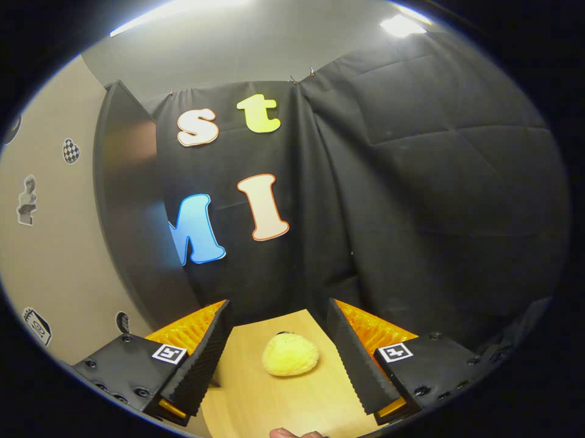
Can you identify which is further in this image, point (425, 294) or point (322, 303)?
point (322, 303)

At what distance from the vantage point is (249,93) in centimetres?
78.5

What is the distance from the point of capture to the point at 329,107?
72.3cm

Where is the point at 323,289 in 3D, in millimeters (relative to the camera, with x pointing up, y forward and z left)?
(-348, 790, -140)

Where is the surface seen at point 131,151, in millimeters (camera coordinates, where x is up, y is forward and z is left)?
(177, 299, 352)

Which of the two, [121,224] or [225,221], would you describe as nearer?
[121,224]

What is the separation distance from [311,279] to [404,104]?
0.86 m

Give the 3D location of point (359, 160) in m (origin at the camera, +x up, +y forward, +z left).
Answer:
(0.250, 0.682, -0.255)

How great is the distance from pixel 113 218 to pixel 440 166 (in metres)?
0.79

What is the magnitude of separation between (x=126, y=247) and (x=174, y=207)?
0.47 m

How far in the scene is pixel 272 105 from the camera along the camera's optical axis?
82.3 centimetres

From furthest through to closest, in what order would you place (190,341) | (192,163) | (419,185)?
1. (192,163)
2. (419,185)
3. (190,341)

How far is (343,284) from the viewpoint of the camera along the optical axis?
0.77m

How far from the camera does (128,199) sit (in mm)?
280

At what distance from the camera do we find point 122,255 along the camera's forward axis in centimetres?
22.6

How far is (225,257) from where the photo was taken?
73.2 centimetres

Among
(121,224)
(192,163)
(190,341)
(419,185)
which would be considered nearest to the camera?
(190,341)

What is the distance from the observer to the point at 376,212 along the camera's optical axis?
649 millimetres

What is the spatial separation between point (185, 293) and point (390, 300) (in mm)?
711

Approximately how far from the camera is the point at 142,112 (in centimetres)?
33.8

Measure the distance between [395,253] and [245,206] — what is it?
0.61 m

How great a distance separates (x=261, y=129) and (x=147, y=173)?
579mm

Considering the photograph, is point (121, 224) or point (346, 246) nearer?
point (121, 224)
